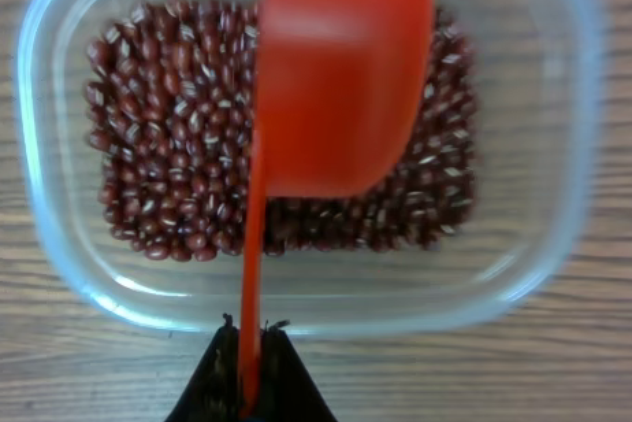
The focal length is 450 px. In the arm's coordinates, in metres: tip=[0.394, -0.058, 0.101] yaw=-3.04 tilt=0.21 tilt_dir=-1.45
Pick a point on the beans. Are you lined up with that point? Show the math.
Beans: pixel (170, 136)
Where the gripper would land: (263, 241)
Gap right in the image: about -0.032 m
Gap up in the image: about 0.039 m
Image right, in the arm's axes = (cos(yaw), sin(yaw)) = (cos(-3.04), sin(-3.04)) = (-0.995, -0.101)
Image up, in the arm's axes = (-sin(yaw), cos(yaw)) = (0.101, -0.995)
Move = gap right * image right + gap up * image up = -0.032 * (-0.995, -0.101) + 0.039 * (0.101, -0.995) = (0.036, -0.036) m
Target = tip + move = (0.394, -0.058) + (0.036, -0.036) = (0.430, -0.094) m
Length of the move = sqrt(0.036^2 + (-0.036)^2) = 0.051 m
Lined up (within 0.02 m)? 0.051 >= 0.02, so no
